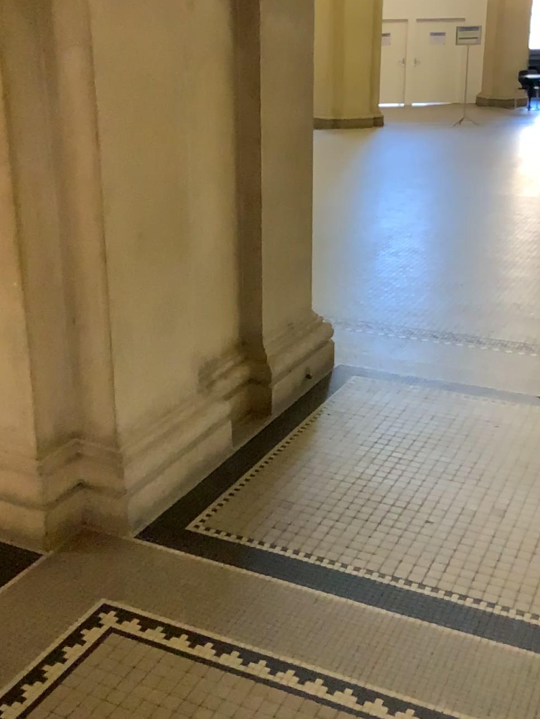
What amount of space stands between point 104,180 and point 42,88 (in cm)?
33

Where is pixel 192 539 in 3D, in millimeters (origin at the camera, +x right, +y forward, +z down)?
(-249, 2873, 576)

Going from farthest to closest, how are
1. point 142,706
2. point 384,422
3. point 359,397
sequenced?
point 359,397, point 384,422, point 142,706

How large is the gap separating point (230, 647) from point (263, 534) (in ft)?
1.87

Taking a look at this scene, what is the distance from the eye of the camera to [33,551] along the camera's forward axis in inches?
111

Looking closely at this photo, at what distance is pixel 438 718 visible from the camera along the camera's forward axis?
2136 mm

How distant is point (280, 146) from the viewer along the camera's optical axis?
3666 millimetres

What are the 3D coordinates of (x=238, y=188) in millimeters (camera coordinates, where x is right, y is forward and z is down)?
(-131, 3639, -710)

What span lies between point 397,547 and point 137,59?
1.74 metres

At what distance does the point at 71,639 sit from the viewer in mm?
2403

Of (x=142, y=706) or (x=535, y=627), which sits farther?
(x=535, y=627)

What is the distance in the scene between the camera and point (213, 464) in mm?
3352

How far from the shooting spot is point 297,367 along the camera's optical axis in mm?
3930

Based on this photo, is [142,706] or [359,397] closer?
[142,706]

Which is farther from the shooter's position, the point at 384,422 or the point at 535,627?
the point at 384,422

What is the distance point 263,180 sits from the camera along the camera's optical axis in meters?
3.66

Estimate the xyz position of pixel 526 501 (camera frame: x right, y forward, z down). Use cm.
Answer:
(88, 309, 49)

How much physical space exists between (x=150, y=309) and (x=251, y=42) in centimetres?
123

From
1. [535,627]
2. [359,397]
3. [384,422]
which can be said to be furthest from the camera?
[359,397]

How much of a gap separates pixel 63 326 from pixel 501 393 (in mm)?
2090

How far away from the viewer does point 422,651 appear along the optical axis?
2351mm

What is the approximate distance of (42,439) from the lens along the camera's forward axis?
2.82m

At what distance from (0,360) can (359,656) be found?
142cm
